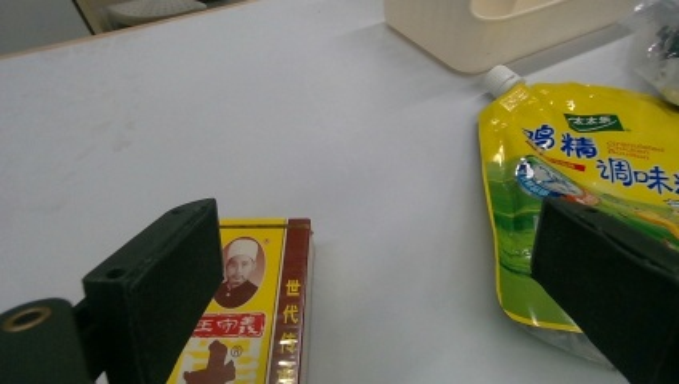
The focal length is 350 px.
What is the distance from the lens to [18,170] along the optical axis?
0.219m

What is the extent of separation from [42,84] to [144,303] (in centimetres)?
32.5

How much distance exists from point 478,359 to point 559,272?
7.6cm

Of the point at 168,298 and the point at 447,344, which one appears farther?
the point at 447,344

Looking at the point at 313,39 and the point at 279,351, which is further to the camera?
the point at 313,39

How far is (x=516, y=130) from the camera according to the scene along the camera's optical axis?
0.706 ft

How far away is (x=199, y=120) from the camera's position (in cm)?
24.9

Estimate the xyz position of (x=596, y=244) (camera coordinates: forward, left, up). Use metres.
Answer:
(0.073, -0.054, -0.011)

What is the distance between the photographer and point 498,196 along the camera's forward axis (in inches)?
6.84

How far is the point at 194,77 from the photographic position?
0.941 feet

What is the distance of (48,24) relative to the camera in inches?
41.01

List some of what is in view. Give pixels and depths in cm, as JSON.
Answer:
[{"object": "yellow spouted pouch", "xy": [577, 151], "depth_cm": 21.3}]

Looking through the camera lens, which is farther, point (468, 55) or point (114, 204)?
point (468, 55)

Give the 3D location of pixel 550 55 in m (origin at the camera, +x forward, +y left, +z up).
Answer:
(0.303, -0.184, 0.121)

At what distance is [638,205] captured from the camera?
175 millimetres

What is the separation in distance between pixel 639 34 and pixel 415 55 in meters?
0.206

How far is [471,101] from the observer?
259mm

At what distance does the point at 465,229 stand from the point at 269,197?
0.360 ft
